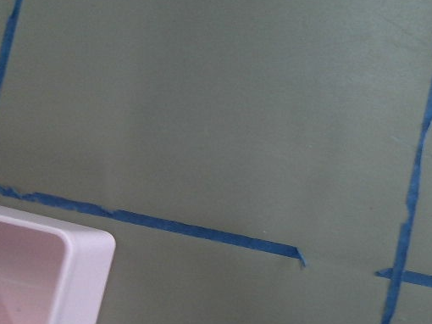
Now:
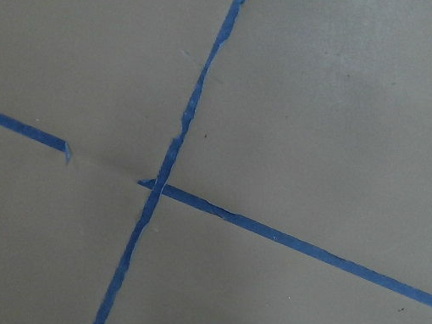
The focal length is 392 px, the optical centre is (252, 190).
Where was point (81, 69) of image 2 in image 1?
[297, 174]
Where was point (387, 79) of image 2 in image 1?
out of view
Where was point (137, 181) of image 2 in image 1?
[375, 274]
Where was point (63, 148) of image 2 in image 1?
[294, 255]
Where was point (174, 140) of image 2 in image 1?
[403, 225]
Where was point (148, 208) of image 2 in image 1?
[391, 298]
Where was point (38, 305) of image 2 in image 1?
out of view
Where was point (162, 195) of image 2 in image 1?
[402, 282]
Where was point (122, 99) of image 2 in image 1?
[343, 195]
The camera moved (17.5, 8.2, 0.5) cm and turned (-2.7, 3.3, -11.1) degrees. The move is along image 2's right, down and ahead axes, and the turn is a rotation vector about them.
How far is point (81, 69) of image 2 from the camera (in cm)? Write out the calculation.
In image 1: (297, 174)
Lens distortion: small
Without the rotation = (297, 174) rotated by (2.7, -3.3, 11.1) degrees = (278, 162)
Shift in x = 278 - 81 = 197 px
Pixels from centre = 278 - 252 = 26 px
Depth = (focal length * move right - pixels from centre * move ahead) / shift = (392 * 17.5 - 26 * 0.5) / 197 = (6860 - 13) / 197 = 6847 / 197 = 34.8 cm
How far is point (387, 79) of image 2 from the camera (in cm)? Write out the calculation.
In image 1: out of view, so can't triangulate
Estimated depth: about 34.9 cm
